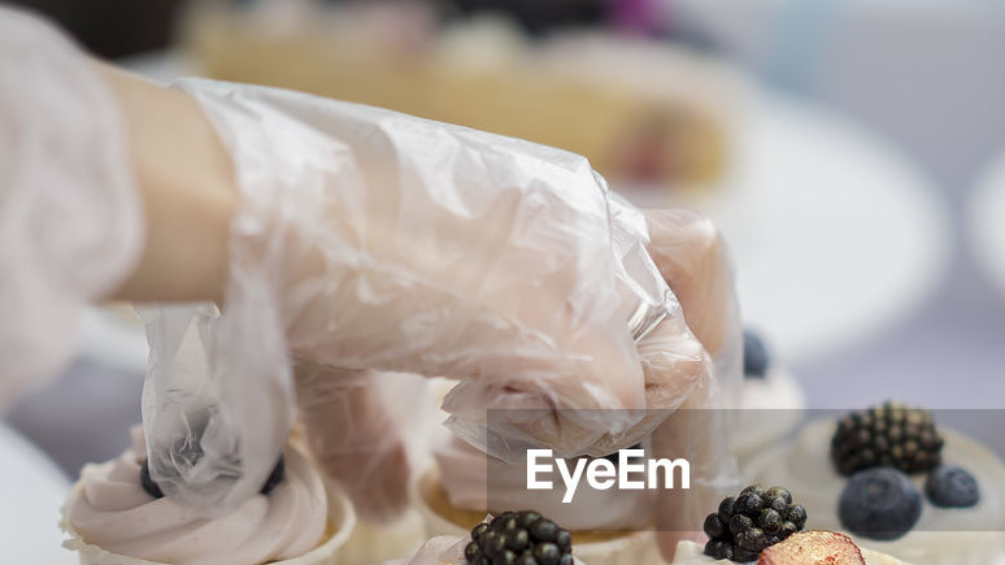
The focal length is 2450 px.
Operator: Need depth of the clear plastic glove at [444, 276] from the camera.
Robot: Estimated at 59.0 cm.
